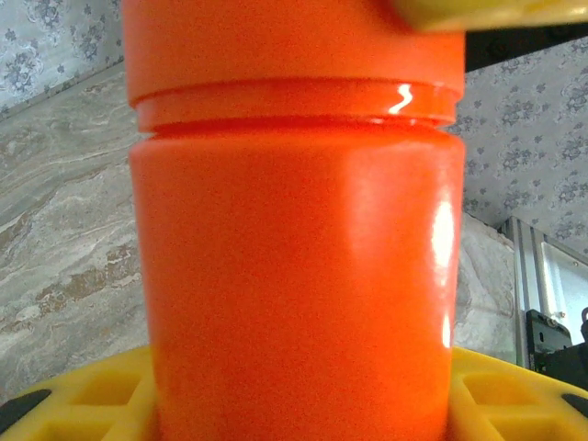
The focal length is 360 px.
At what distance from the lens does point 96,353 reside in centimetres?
31.8

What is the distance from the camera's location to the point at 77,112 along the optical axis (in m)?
0.472

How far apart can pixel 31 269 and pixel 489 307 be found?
57.0 cm

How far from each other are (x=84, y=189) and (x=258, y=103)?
43.5 centimetres

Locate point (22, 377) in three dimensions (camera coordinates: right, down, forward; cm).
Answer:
(-22.4, 12.6, 28.9)

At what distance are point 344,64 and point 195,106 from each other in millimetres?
21

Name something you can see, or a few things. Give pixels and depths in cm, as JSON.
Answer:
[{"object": "orange bottle", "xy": [294, 277], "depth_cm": 4.7}]

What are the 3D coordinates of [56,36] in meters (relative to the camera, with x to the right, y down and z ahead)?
(-0.310, -0.236, 0.456)

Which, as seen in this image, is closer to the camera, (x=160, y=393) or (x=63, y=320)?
(x=160, y=393)

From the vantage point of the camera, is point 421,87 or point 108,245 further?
point 108,245

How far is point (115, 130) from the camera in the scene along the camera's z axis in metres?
0.477

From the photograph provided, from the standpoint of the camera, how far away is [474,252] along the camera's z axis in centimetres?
58.8

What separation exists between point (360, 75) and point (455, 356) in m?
0.059

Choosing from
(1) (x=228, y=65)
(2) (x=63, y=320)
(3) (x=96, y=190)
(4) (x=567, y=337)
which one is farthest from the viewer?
(4) (x=567, y=337)

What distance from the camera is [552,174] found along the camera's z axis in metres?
0.618

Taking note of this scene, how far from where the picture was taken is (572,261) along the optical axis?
67.4 centimetres

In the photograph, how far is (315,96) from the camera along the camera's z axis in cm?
4.6

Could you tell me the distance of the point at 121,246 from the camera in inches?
15.14
